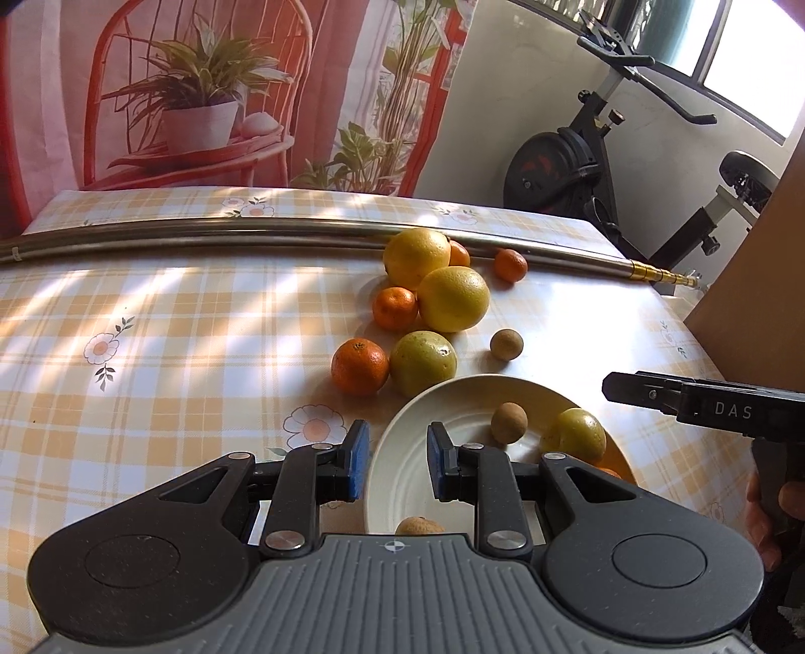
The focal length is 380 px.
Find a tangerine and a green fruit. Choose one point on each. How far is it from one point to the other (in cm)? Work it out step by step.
Tangerine: pixel (360, 373), depth ≈ 23.4 cm
Green fruit: pixel (423, 362), depth ≈ 24.2 cm
Difference across the image ≈ 4.0 cm
Depth difference = 24.2 - 23.4 = 0.8 cm
Straight-line distance = √(difference across the image² + depth difference²) = √(4.0² + 0.8²) = 4.1 cm
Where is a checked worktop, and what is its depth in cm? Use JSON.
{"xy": [151, 352], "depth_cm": 23.0}
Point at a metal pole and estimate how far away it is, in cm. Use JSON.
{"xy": [252, 232], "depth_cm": 32.0}
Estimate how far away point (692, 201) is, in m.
0.895
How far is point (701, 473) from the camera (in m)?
0.268
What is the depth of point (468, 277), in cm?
28.8
